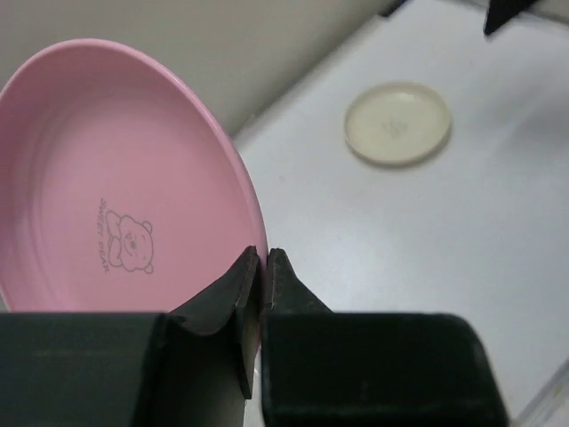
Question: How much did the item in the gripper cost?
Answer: Can't tell from the photo

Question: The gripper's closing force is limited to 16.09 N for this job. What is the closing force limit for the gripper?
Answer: The closing force limit is 16.09 N.

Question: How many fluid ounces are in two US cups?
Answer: Two US cups hold 16 US fluid ounces.

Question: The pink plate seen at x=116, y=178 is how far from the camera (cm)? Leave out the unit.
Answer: 18.7

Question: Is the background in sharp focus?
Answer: No, the background looks soft and blurry.

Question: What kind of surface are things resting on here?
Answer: A smooth white surface

